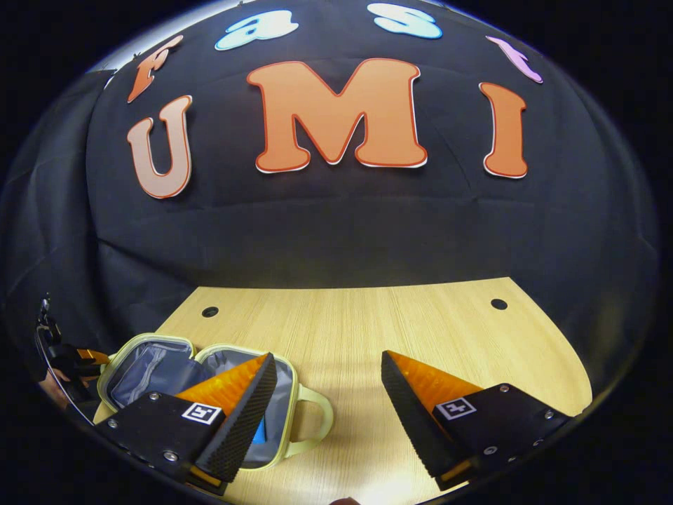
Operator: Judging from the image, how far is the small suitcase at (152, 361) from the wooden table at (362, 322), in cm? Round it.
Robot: About 48 cm, straight-line.
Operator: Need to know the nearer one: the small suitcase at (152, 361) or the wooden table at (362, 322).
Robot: The small suitcase is closer to the camera.
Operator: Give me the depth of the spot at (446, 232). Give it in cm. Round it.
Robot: Maybe 53 cm.
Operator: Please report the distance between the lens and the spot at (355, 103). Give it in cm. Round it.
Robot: It's roughly 37 cm from the lens.
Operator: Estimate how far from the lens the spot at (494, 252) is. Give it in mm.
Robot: Around 564 mm.
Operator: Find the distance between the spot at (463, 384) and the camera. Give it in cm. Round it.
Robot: 9 cm from the camera.
